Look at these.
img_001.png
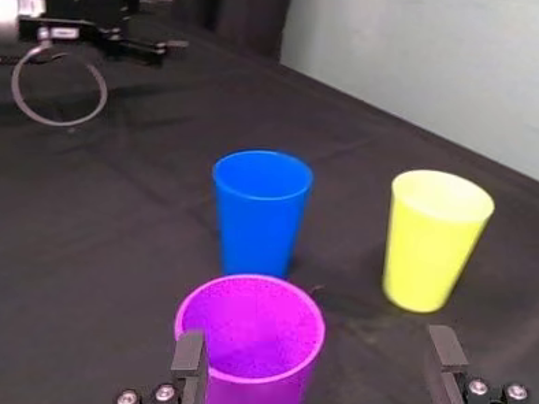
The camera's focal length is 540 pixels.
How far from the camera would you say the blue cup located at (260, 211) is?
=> That's 0.33 m.
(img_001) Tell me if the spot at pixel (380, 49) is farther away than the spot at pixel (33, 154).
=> yep
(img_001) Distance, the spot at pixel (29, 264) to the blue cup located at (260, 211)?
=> Estimated: 0.17 m.
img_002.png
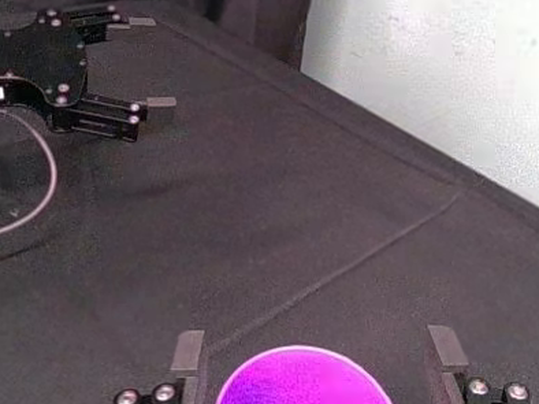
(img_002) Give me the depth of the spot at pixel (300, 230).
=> Close to 0.41 m.
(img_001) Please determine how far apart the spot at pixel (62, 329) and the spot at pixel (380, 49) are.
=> I'd say 0.81 m.
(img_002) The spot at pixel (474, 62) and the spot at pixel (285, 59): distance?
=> Looks like 0.27 m.
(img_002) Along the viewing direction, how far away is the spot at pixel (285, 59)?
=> 0.82 m.
